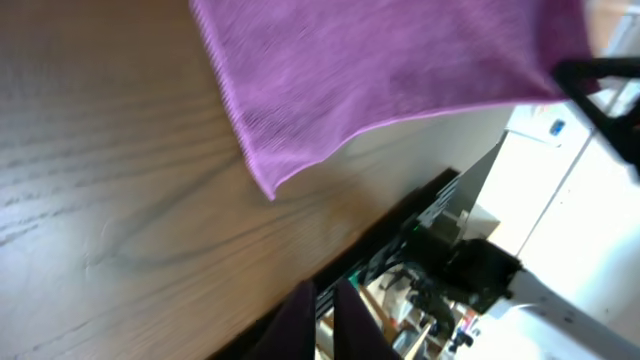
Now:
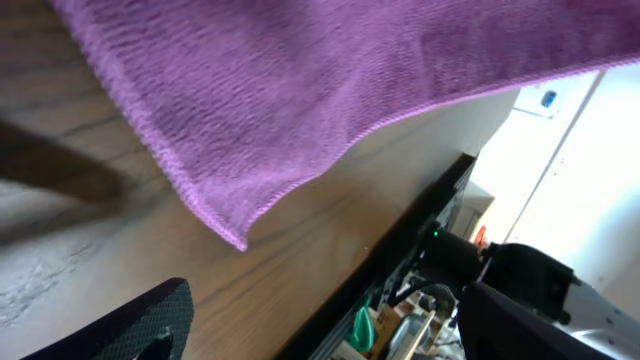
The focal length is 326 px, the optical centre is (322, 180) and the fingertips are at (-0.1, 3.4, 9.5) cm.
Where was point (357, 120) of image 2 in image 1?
[347, 128]
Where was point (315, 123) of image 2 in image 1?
[320, 127]
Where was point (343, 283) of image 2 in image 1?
[336, 257]
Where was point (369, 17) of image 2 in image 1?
[358, 64]
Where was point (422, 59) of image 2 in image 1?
[389, 92]
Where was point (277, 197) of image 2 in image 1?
[294, 171]
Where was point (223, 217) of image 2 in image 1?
[264, 176]
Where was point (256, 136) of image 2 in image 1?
[287, 131]
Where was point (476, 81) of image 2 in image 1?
[422, 107]
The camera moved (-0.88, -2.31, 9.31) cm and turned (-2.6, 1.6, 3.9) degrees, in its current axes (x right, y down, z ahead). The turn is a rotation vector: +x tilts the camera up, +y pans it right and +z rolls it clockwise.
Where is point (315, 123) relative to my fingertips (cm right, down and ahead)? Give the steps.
In image 1: (320, 127)
Lens distortion: small, but the point shifts too little to triangulate reliably
Depth by eye ~ 14.3 cm
Right of the camera = (x - centre x) * depth / focal length = (315 - 322) * 14.3 / 326 = -0.3 cm
Down from the camera = (y - centre y) * depth / focal length = (123 - 180) * 14.3 / 326 = -2.5 cm
Offset = (right, down, depth) - fingertips = (-0.3, -2.5, 14.3) - (-0.1, 3.4, 9.5) = (-0.2, -5.9, 4.8) cm
Between the fingers? no
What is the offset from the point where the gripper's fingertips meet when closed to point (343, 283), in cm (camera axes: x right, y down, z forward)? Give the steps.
In image 1: (336, 257)
Lens distortion: small
Corrected for the turn = (336, 257) rotated by (2.6, -1.6, -3.9) degrees = (331, 241)
Shift in y = 241 - 283 = -42 px
Pixels from centre = 241 - 180 = 61 px
Depth = (focal length * move down - pixels from centre * move ahead) / shift = (326 * (-2.31) - 61 * 9.31) / (-42) = (-753.06 - 567.91) / (-42) = -1320.97 / (-42) = 31.5 cm
Right of the camera = (x - centre x) * depth / focal length = (343 - 322) * 31.5 / 326 = 2.0 cm
Down from the camera = (y - centre y) * depth / focal length = (283 - 180) * 31.5 / 326 = 10.0 cm
Offset = (right, down, depth) - fingertips = (2.0, 10.0, 31.5) - (-0.1, 3.4, 9.5) = (2.1, 6.6, 22.0) cm
Between the fingers? no
